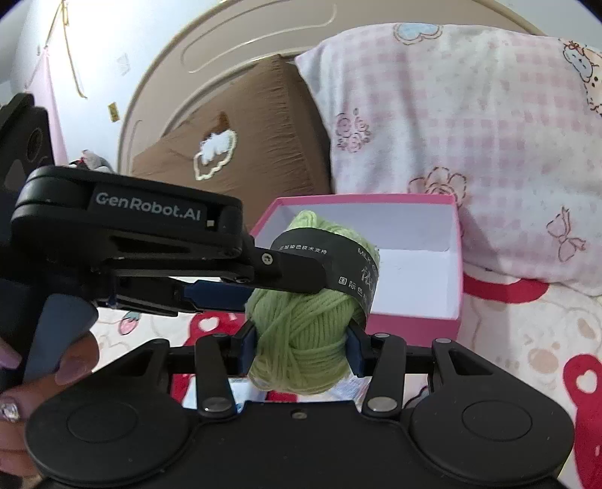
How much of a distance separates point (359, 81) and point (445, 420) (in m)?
0.43

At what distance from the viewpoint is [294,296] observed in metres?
0.12

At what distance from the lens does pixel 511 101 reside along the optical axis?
24.7cm

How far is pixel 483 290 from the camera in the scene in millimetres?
338

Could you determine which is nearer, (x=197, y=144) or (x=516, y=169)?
(x=516, y=169)

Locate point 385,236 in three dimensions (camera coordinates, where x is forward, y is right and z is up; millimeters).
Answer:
(434, 140, 38)

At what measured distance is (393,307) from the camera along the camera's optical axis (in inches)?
14.58

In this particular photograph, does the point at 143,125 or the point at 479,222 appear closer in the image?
the point at 479,222

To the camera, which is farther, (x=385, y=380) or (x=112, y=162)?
(x=112, y=162)

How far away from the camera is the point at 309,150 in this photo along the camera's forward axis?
0.48m

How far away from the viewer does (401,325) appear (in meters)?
0.25

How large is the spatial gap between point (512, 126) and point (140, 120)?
0.95 meters

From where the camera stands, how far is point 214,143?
20.42 inches

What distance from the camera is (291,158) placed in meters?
0.47

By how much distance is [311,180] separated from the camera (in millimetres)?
481

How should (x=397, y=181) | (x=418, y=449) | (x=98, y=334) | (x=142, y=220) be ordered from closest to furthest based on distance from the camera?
1. (x=418, y=449)
2. (x=142, y=220)
3. (x=397, y=181)
4. (x=98, y=334)

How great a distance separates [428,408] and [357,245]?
10.4 cm

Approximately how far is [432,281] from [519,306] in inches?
5.56

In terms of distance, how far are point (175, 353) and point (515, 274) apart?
1.445 feet

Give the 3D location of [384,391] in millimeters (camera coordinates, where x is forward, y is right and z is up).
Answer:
(62, 21, -33)

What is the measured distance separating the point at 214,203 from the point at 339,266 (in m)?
0.08

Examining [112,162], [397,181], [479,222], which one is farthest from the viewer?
[112,162]

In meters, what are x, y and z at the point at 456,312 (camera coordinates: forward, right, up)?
(0.230, 0.149, -0.049)
